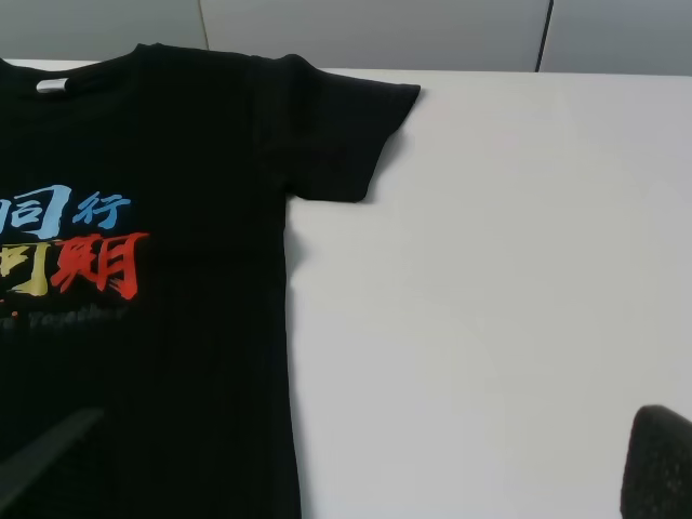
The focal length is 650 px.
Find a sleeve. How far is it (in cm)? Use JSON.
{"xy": [322, 124], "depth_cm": 60.3}
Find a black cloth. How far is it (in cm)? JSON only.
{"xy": [149, 173], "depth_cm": 56.3}
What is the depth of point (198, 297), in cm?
47.1
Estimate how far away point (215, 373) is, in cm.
42.8
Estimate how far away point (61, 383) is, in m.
0.427
